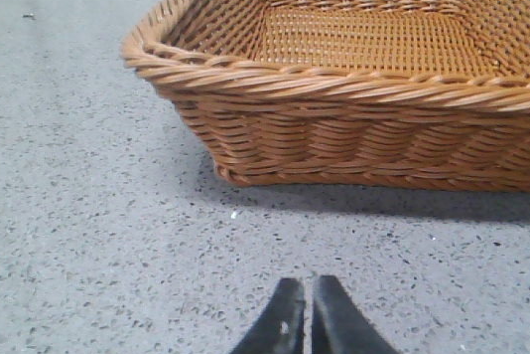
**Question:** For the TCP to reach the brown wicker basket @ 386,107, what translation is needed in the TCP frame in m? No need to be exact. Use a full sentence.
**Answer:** Relative to the gripper's fingertips, the brown wicker basket @ 386,107 is positioned 0.03 m right, 0.04 m up and 0.09 m forward.

